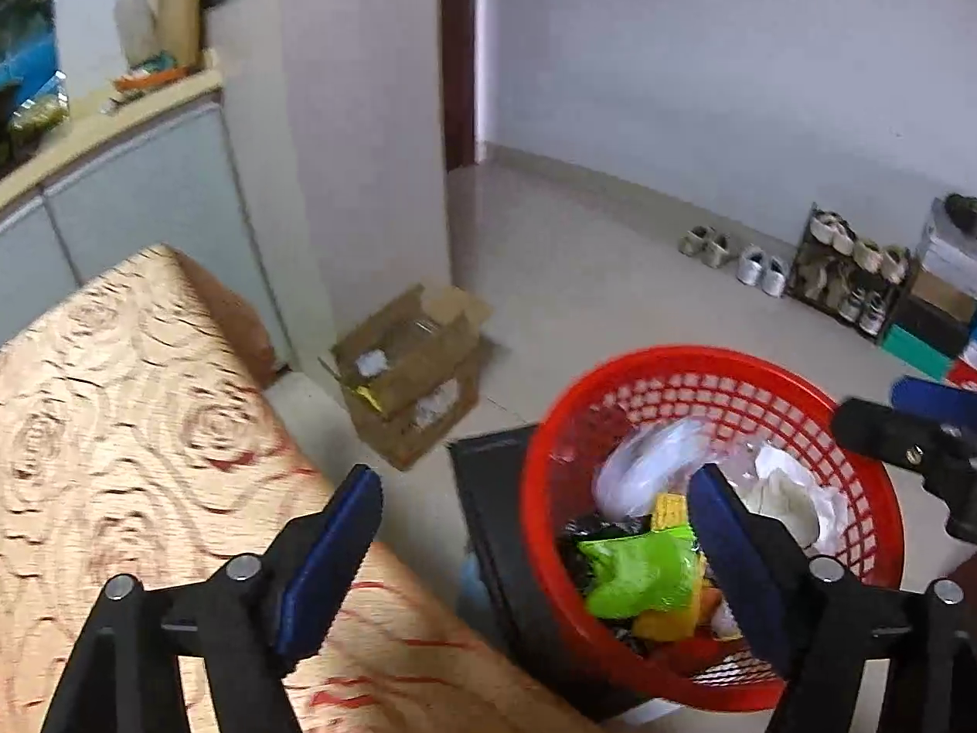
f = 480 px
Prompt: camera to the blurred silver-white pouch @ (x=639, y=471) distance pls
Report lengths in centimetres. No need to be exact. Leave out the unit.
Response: 26

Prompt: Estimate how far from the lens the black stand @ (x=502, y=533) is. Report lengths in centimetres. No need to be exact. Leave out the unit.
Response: 36

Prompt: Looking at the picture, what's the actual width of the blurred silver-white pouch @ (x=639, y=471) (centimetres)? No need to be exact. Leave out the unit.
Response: 4

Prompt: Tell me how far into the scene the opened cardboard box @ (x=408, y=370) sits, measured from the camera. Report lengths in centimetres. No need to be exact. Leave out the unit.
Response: 86

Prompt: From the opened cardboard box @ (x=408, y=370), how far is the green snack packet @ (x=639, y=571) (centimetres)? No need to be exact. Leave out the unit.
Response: 73

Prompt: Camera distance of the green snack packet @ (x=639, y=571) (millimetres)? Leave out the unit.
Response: 185

